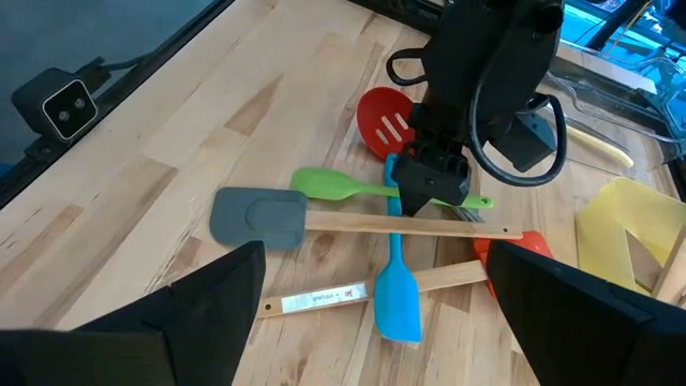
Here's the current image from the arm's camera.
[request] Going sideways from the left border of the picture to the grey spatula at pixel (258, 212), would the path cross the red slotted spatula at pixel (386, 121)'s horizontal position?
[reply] no
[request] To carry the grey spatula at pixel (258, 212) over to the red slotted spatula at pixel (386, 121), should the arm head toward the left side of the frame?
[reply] no
